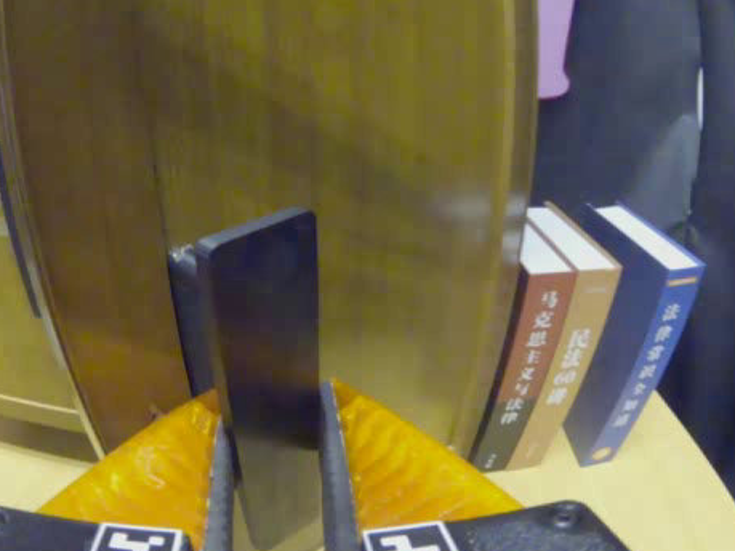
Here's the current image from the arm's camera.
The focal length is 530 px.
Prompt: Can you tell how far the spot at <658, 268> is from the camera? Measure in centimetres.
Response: That's 36.9 centimetres.

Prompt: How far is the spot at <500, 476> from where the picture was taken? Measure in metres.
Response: Its depth is about 0.501 metres.

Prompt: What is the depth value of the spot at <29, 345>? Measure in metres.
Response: It's 0.368 metres away.

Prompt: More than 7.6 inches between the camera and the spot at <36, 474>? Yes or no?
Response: yes

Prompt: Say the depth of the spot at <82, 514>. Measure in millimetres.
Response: 79 millimetres, roughly.

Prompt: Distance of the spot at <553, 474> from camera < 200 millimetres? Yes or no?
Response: no

